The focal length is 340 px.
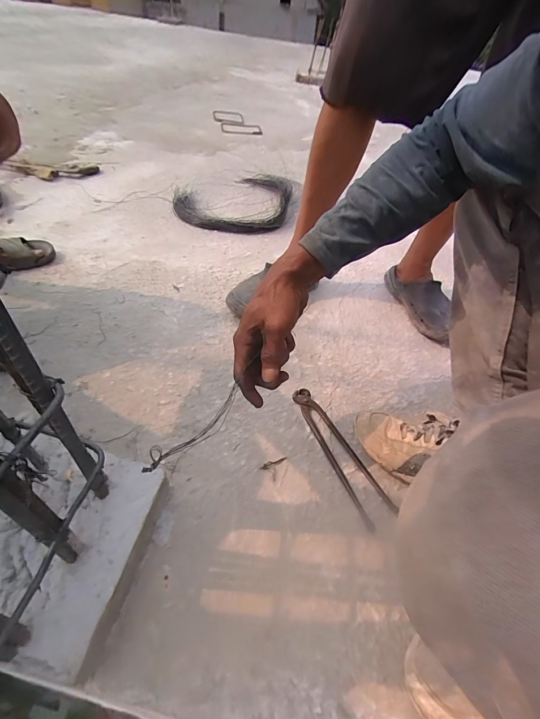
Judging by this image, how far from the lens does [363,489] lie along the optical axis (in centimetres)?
50.7

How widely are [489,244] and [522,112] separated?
17.0 cm

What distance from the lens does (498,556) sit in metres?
0.103

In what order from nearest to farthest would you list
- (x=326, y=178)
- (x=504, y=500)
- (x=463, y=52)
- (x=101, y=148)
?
(x=504, y=500)
(x=463, y=52)
(x=326, y=178)
(x=101, y=148)

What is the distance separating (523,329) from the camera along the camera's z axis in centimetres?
39.7

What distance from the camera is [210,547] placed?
436 mm

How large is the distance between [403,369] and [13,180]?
4.778 ft

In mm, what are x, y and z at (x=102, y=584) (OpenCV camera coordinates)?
(-172, 232, 349)

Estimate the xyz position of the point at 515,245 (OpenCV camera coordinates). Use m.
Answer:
(0.277, -0.128, 0.381)

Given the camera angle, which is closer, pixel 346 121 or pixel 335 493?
pixel 335 493

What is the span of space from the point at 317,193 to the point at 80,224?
0.763m

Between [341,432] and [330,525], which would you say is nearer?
[330,525]

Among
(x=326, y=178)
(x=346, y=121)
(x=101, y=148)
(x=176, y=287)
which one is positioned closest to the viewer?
(x=346, y=121)

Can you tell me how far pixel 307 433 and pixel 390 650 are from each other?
0.936 feet

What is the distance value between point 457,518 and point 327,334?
651mm

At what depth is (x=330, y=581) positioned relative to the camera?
420 millimetres

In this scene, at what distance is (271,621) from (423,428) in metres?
0.325

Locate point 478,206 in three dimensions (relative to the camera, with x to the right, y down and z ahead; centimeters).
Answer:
(24.5, -18.1, 39.9)

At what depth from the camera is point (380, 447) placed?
0.496 metres

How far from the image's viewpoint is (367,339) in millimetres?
752

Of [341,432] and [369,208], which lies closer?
[369,208]

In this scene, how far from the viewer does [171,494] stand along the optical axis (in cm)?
47.5

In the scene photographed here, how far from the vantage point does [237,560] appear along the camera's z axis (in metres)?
0.427
